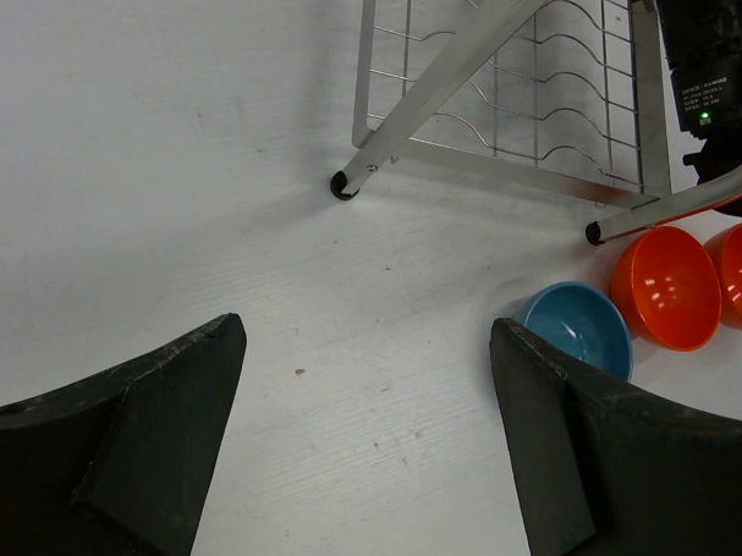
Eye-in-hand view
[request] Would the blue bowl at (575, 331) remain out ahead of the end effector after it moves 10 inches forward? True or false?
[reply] False.
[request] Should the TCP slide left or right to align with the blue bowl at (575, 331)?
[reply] From what I can see, right.
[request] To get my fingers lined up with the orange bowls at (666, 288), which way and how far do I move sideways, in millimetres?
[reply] Should be 276 millimetres to the right.
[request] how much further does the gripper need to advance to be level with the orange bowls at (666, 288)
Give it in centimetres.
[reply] It's 19.8 centimetres.
